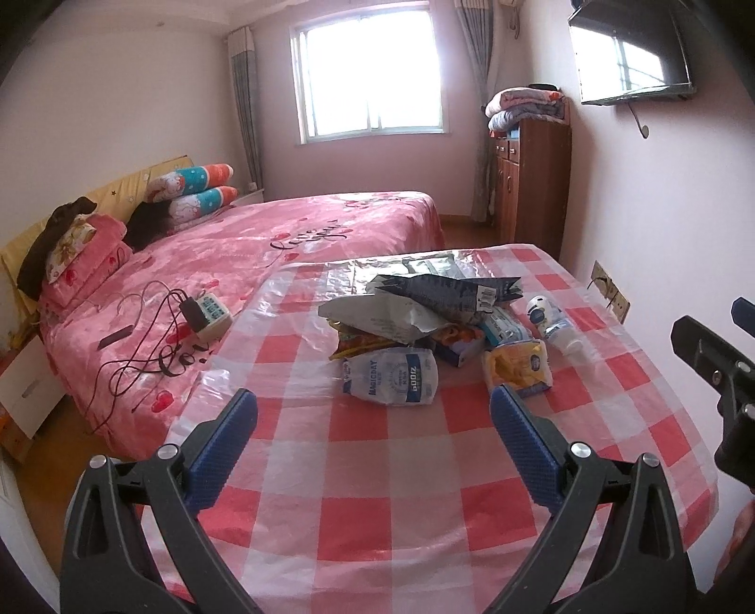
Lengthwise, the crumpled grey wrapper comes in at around 11 centimeters.
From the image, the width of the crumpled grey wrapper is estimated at 5 centimeters.
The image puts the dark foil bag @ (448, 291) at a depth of 29 centimeters.
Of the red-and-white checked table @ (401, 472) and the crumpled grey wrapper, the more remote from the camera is the crumpled grey wrapper.
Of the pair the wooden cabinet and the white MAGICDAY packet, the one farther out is the wooden cabinet.
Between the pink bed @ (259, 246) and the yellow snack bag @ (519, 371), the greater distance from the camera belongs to the pink bed.
